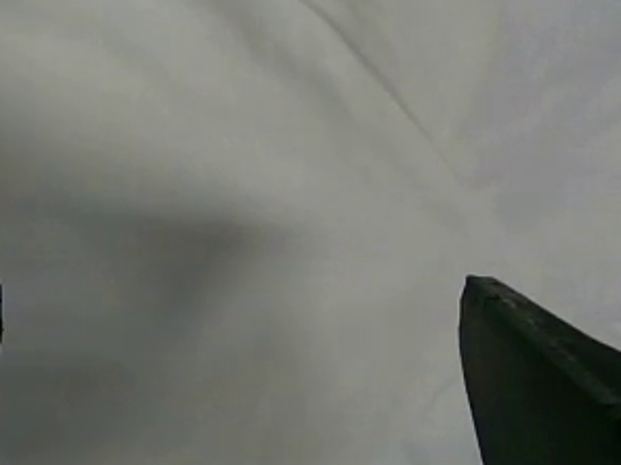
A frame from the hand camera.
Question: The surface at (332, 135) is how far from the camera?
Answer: The camera is 20.0 centimetres from the surface at (332, 135).

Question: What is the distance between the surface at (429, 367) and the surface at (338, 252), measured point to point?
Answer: Looks like 6.1 centimetres.

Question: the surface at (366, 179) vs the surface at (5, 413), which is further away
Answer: Probably the surface at (366, 179).

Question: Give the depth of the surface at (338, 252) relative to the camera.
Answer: It's about 21.6 centimetres away.

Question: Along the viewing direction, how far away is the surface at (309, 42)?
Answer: I'd say 18.6 centimetres.

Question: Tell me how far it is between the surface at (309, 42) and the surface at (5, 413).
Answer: My estimate is 10.8 centimetres.

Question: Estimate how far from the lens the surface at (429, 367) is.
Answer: Somewhere near 25.7 centimetres.

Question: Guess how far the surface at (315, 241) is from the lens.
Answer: Somewhere near 21.1 centimetres.

